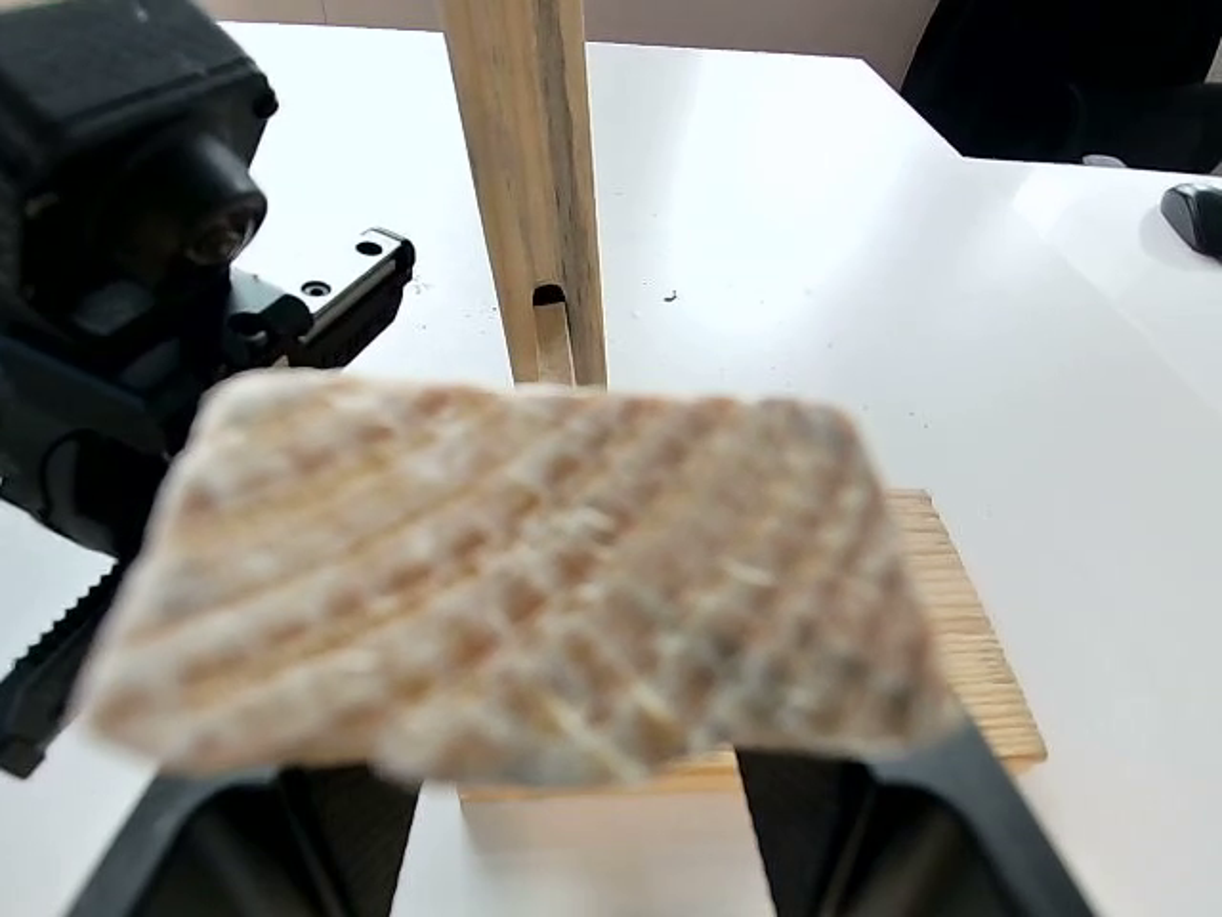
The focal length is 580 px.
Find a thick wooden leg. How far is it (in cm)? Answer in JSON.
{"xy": [516, 48], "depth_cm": 11.3}
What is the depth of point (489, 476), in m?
0.065
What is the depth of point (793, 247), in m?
0.474
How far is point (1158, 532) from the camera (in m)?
0.335
